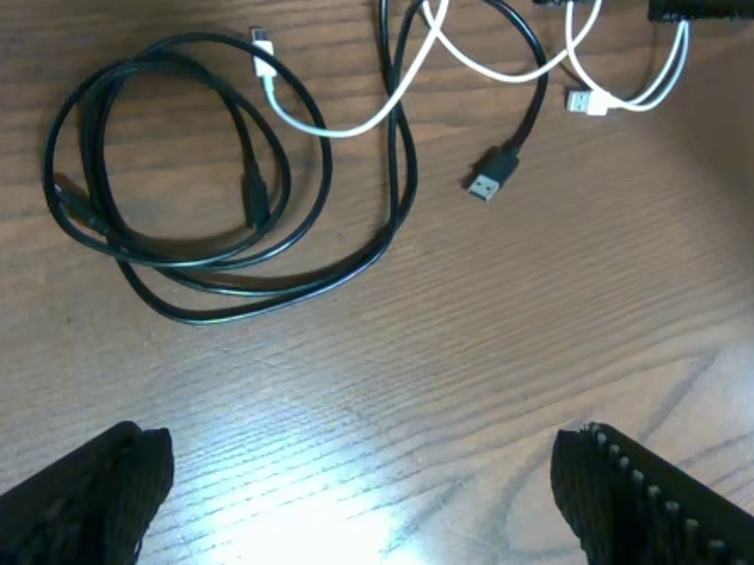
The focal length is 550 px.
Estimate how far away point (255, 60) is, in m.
0.275
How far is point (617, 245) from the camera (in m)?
0.338
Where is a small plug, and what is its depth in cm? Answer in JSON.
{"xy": [500, 165], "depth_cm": 30.5}
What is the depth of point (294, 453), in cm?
27.1
